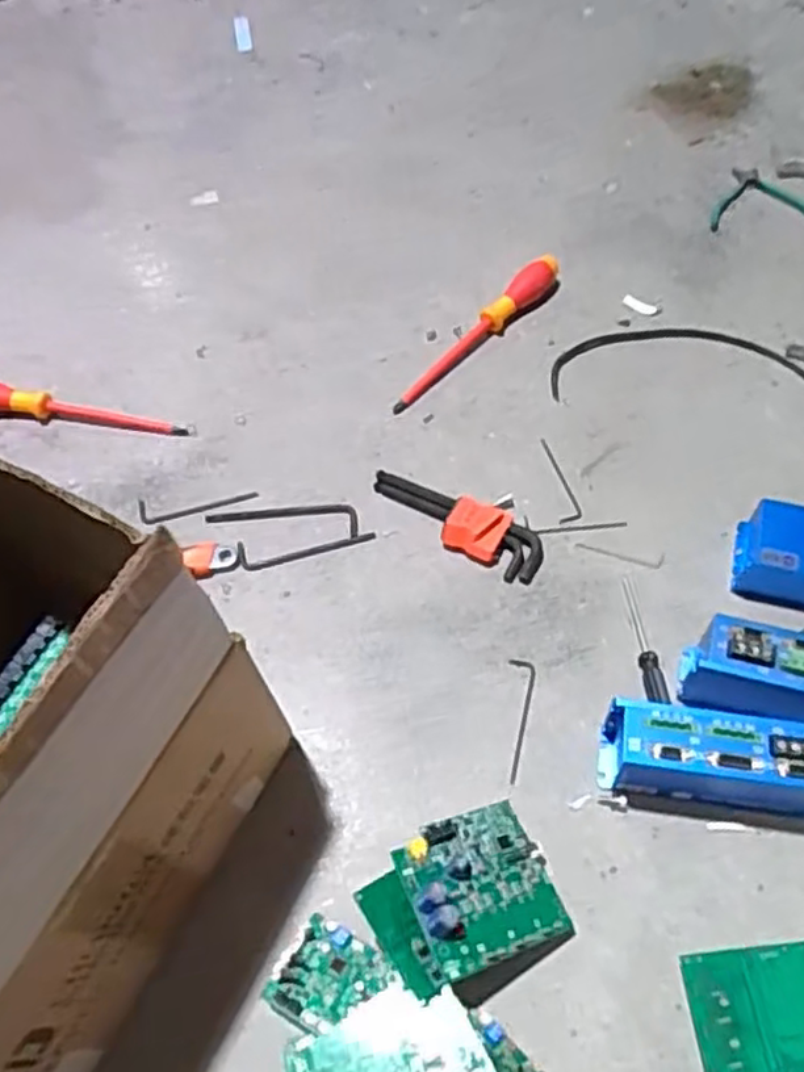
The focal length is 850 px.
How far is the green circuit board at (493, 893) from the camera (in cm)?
59.3
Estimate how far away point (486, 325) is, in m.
0.886
